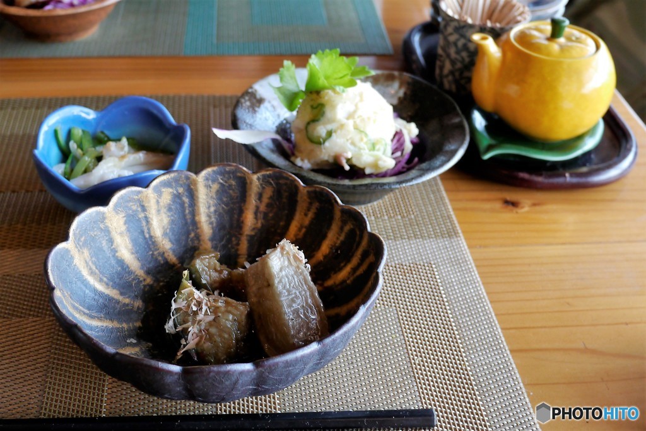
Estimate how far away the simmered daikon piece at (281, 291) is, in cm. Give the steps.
Edge pixels: (268, 250), (300, 347)
Real size ~ 5.2 cm
Size in pixels = sqrt((300 - 268)**2 + (347 - 250)**2) = 102 px
Focal length ~ 720 px
Depth = focal length * real size / size in pixels = 720 * 5.2 / 102 = 36.7 cm
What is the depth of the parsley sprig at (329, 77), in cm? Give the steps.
Edge pixels: (274, 91), (358, 58)
Real size ~ 5.7 cm
Size in pixels = sqrt((358 - 274)**2 + (91 - 58)**2) = 90 px
Depth = focal length * real size / size in pixels = 720 * 5.7 / 90 = 45.6 cm
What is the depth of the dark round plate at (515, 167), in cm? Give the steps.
Edge pixels: (402, 53), (633, 165)
Real size ~ 18.2 cm
Size in pixels = sqrt((633 - 402)**2 + (165 - 53)**2) = 257 px
Depth = focal length * real size / size in pixels = 720 * 18.2 / 257 = 51.0 cm
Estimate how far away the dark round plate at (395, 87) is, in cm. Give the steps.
Edge pixels: (232, 125), (465, 119)
Real size ~ 15.9 cm
Size in pixels = sqrt((465 - 232)**2 + (125 - 119)**2) = 233 px
Depth = focal length * real size / size in pixels = 720 * 15.9 / 233 = 49.1 cm
